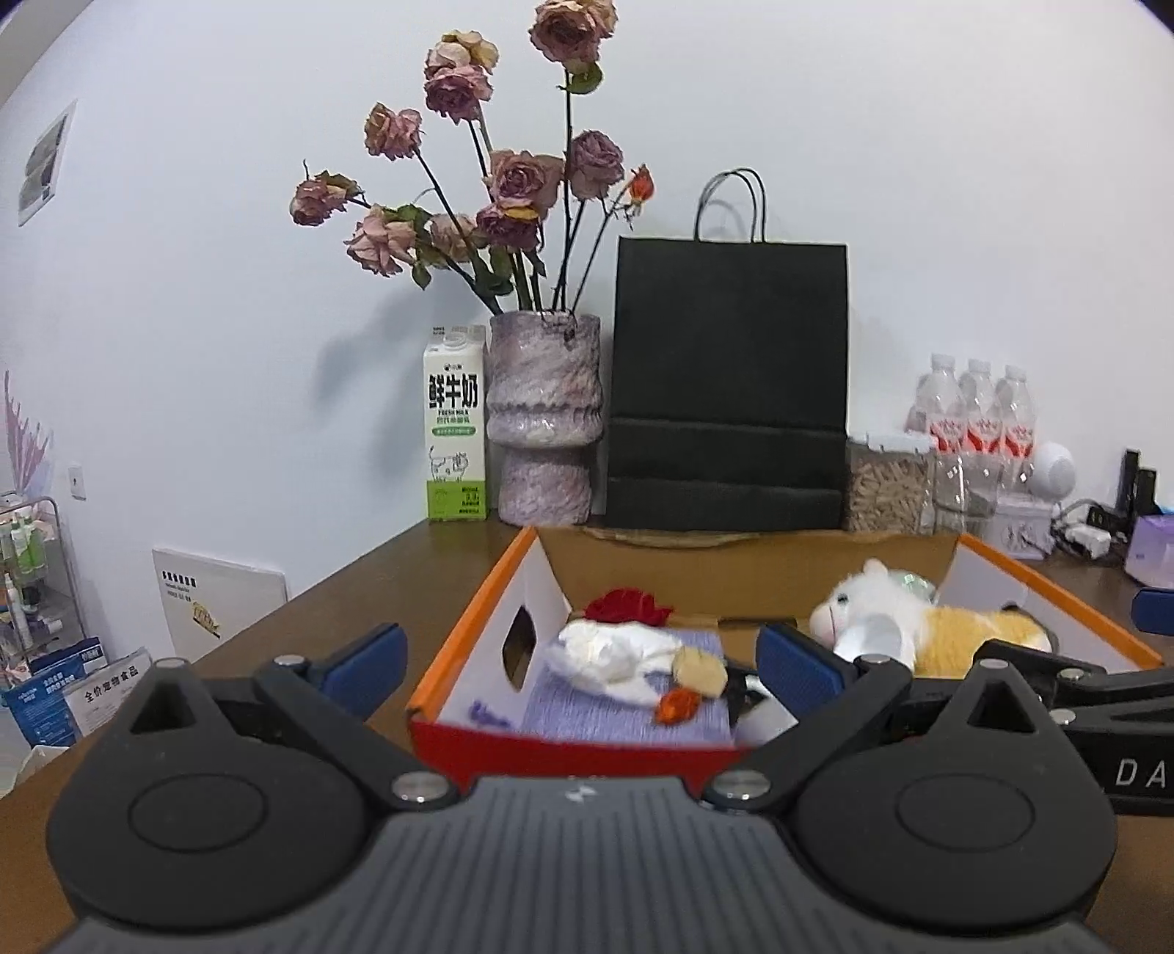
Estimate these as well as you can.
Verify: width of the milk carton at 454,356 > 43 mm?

Yes.

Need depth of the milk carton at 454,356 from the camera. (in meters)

Estimated at 0.619 m.

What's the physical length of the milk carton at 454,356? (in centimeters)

23.2 cm end to end.

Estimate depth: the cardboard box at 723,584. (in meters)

0.372 m or so.

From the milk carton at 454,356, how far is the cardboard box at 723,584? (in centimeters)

The distance is about 41.6 cm.

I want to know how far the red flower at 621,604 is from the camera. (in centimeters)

34.1 cm, roughly.

